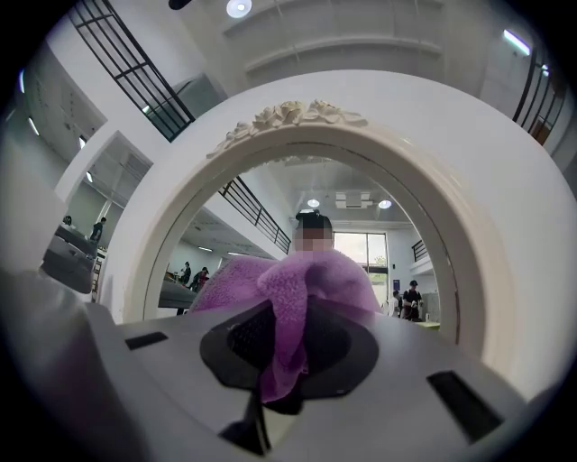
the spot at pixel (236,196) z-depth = 333.8 centimeters
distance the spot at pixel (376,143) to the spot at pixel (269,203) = 476.4 centimeters
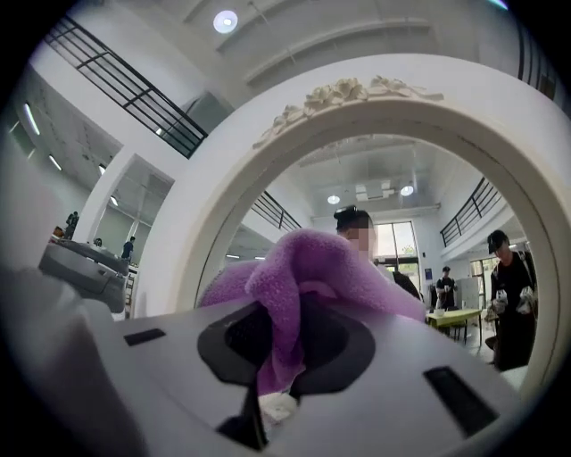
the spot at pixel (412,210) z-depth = 443.5 centimeters
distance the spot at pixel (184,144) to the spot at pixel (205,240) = 284.8 centimeters
